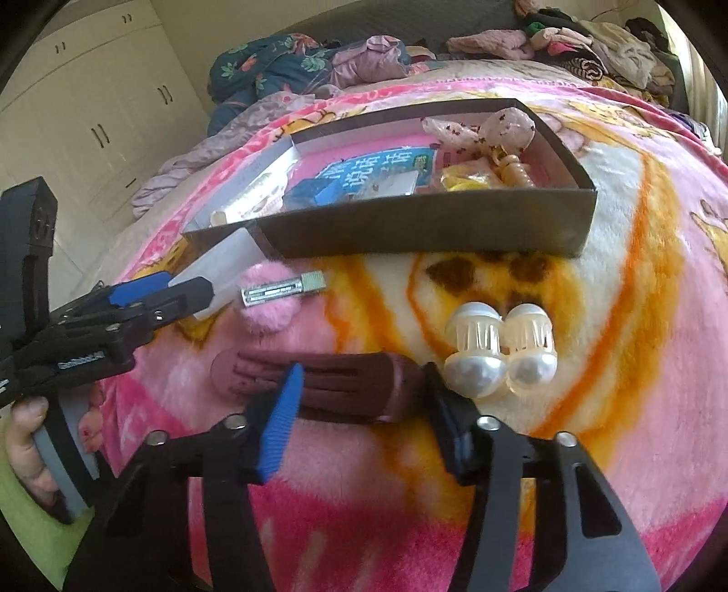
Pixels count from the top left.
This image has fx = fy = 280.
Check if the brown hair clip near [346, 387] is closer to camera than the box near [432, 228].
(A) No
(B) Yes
B

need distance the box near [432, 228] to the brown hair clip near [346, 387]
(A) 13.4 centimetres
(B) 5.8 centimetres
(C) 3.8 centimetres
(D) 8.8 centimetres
D

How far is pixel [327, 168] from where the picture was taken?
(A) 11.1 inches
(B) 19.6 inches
A

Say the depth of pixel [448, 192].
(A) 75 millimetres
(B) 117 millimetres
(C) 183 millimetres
B

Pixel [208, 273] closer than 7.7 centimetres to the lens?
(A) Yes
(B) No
B

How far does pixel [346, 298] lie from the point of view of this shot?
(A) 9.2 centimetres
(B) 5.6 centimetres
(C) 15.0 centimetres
C

